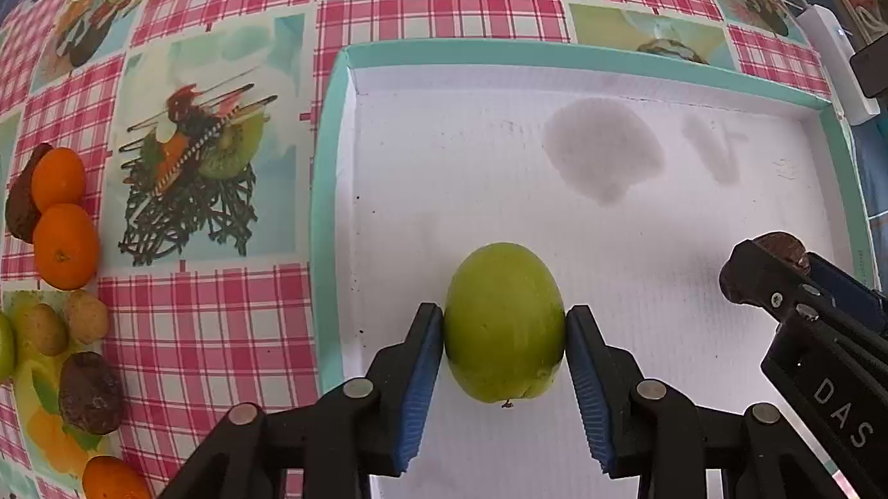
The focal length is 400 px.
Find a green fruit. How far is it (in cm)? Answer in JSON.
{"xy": [505, 310], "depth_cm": 10.3}
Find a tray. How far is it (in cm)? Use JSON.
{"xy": [676, 160], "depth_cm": 17.5}
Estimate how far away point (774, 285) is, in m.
0.114
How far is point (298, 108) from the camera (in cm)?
14.7
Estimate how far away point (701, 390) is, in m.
0.149
